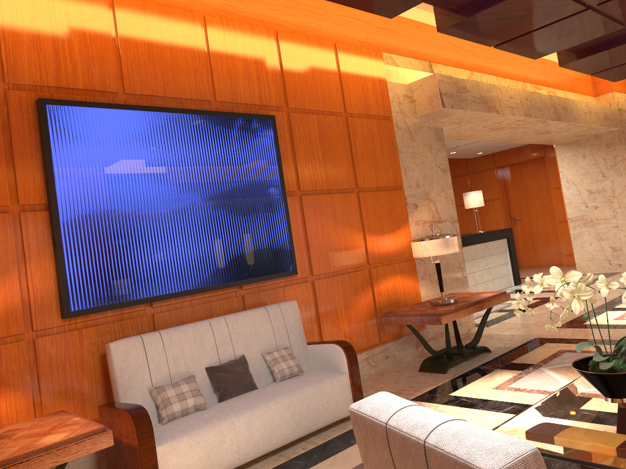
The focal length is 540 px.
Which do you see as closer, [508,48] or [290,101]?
[290,101]

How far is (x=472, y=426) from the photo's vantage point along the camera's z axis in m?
1.06

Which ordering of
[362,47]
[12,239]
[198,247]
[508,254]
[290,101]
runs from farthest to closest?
[508,254], [362,47], [290,101], [198,247], [12,239]

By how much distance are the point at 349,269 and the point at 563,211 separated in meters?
9.20

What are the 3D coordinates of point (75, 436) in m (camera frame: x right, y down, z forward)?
(-1.17, 1.10, 2.67)

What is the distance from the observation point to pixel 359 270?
5.47m

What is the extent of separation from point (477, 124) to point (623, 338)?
571 cm

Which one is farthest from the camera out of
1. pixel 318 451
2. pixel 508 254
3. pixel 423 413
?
pixel 508 254

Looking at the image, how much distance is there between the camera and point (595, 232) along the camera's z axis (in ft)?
36.1

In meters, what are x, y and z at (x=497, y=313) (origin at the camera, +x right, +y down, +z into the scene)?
(2.68, 1.47, 7.88)

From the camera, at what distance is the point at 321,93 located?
5.45 m

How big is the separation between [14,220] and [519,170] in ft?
41.5

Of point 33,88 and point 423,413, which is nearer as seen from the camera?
point 423,413

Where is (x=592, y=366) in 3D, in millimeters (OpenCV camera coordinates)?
(1240, 683, 2401)

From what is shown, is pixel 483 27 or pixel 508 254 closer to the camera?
pixel 483 27

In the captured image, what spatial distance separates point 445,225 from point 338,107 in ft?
6.97

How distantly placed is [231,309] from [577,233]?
9.23 m

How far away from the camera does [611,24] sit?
5.91 metres

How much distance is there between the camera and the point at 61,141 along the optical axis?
11.9ft

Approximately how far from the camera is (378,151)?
19.4 ft

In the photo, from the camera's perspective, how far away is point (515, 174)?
1390cm

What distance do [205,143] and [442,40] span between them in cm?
422

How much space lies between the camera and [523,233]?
13834mm
